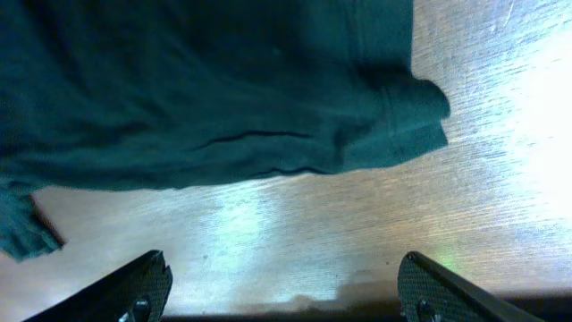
how much further does the gripper need to advance to be level with the cloth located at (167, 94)
~10.1 cm
Relative to my fingertips, how far to the side is the cloth?
7.0 cm left
Which direction, up or down in its own view, must the hand go to point right at the cloth?
Up
